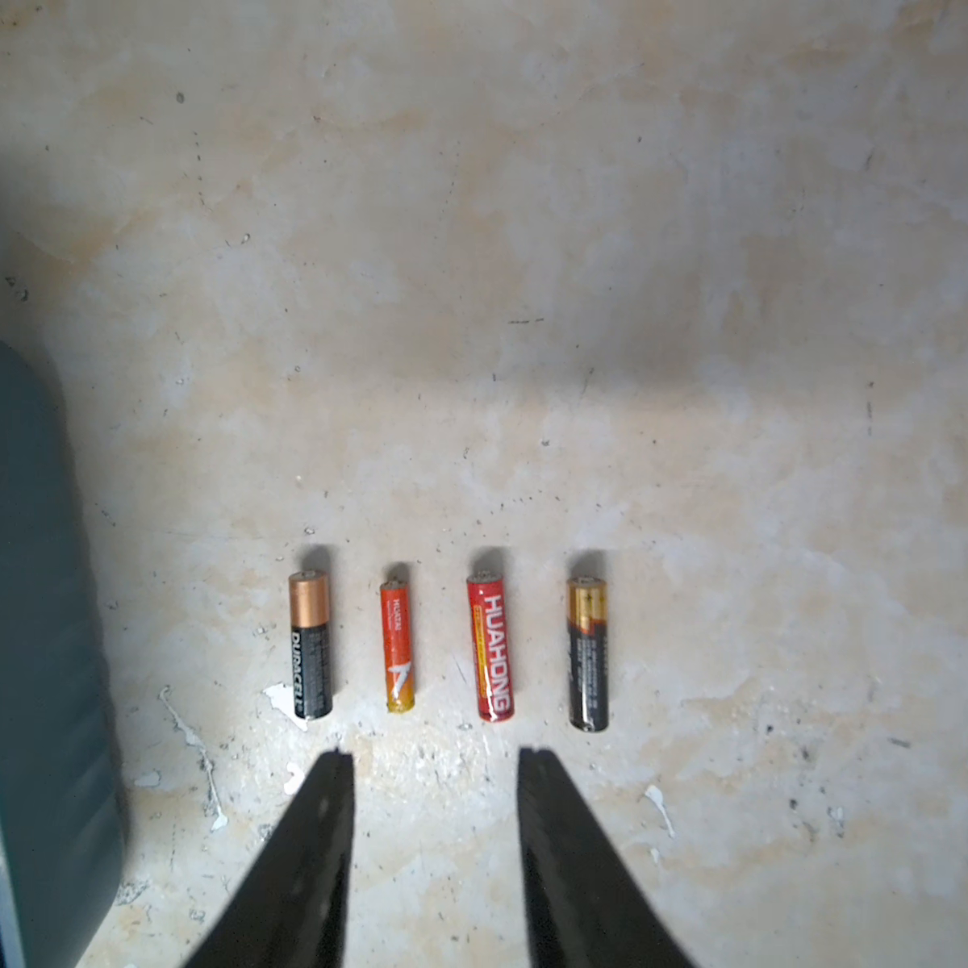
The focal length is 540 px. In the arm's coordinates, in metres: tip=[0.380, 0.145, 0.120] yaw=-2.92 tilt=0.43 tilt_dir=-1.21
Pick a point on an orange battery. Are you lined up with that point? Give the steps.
Orange battery: pixel (392, 593)
Spot straight below the gripper: (440, 612)
Offset right in the image ≈ -0.018 m
Offset up in the image ≈ 0.008 m
Image right, in the arm's axes = (cos(yaw), sin(yaw)) = (cos(-2.92), sin(-2.92)) = (-0.976, -0.220)
Image up, in the arm's axes = (-sin(yaw), cos(yaw)) = (0.220, -0.976)
Move = offset right × image right + offset up × image up = -0.018 × (-0.976, -0.220) + 0.008 × (0.220, -0.976) = (0.019, -0.004) m
New position = tip + move = (0.380, 0.145) + (0.019, -0.004) = (0.399, 0.141) m
Distance to move = √(0.019² + (-0.004)²) = 0.019 m
Lined up (within 0.02 m)? 0.019 < 0.02, so yes
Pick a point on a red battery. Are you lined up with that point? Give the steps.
Red battery: pixel (489, 623)
Spot straight below the gripper: (440, 612)
Offset right in the image ≈ 0.016 m
Offset up in the image ≈ -0.001 m
Image right, in the arm's axes = (cos(yaw), sin(yaw)) = (cos(-2.92), sin(-2.92)) = (-0.976, -0.220)
Image up, in the arm's axes = (-sin(yaw), cos(yaw)) = (0.220, -0.976)
Move = offset right × image right + offset up × image up = 0.016 × (-0.976, -0.220) + (-0.001) × (0.220, -0.976) = (-0.016, -0.003) m
New position = tip + move = (0.380, 0.145) + (-0.016, -0.003) = (0.364, 0.142) m
Distance to move = √((-0.016)² + (-0.003)²) = 0.016 m
Lined up (within 0.02 m)? 0.016 < 0.02, so yes
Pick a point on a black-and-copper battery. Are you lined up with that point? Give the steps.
Black-and-copper battery: pixel (586, 590)
Spot straight below the gripper: (440, 612)
Offset right in the image ≈ 0.050 m
Offset up in the image ≈ 0.011 m
Image right, in the arm's axes = (cos(yaw), sin(yaw)) = (cos(-2.92), sin(-2.92)) = (-0.976, -0.220)
Image up, in the arm's axes = (-sin(yaw), cos(yaw)) = (0.220, -0.976)
Move = offset right × image right + offset up × image up = 0.050 × (-0.976, -0.220) + 0.011 × (0.220, -0.976) = (-0.046, -0.022) m
New position = tip + move = (0.380, 0.145) + (-0.046, -0.022) = (0.334, 0.123) m
Distance to move = √((-0.046)² + (-0.022)²) = 0.051 m
Lined up (within 0.02 m)? 0.051 ≥ 0.02, so no
